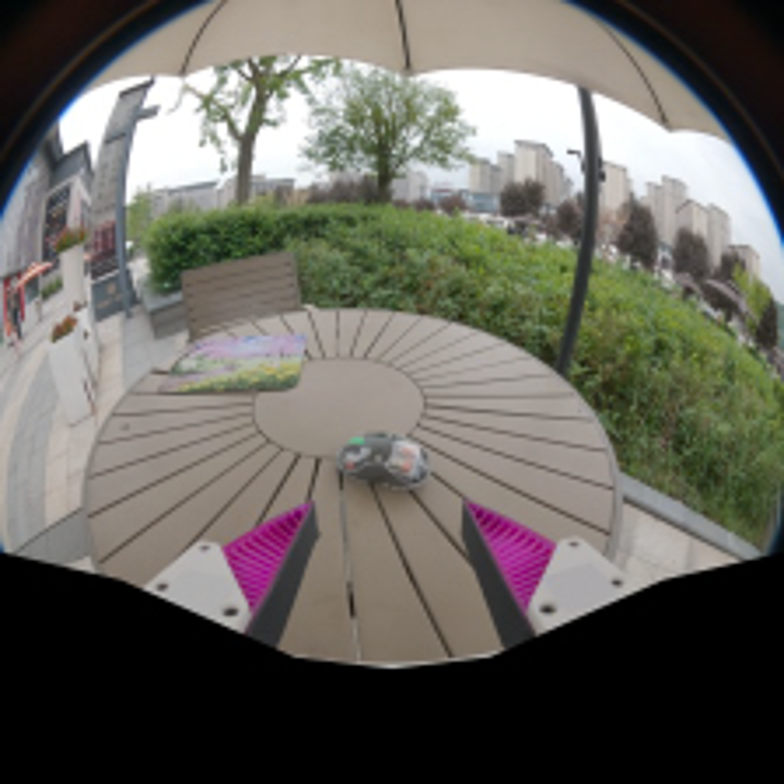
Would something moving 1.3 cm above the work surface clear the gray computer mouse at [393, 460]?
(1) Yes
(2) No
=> 2
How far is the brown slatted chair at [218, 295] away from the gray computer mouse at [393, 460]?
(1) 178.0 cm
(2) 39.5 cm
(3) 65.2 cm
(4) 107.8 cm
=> 4
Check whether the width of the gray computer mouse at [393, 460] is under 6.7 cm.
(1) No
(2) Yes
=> 2
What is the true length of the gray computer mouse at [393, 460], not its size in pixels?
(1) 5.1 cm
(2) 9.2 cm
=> 2
